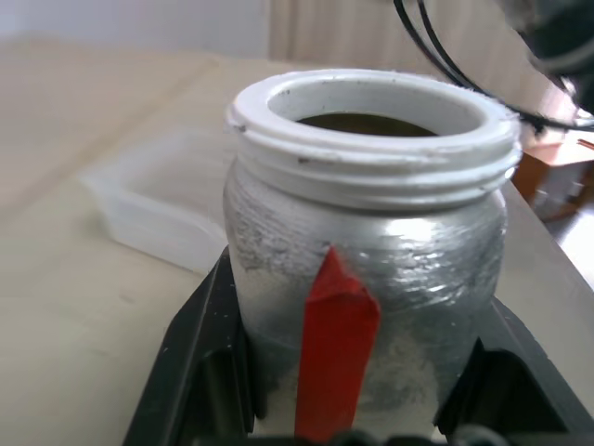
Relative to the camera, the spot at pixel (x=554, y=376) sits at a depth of 5.9 centimeters.
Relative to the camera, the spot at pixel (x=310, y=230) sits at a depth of 5.4 centimeters.
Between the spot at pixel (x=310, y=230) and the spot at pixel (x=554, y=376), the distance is 4.7 centimeters.
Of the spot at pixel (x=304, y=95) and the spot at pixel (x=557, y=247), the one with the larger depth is the spot at pixel (x=557, y=247).
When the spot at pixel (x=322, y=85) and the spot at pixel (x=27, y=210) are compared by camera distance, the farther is the spot at pixel (x=27, y=210).
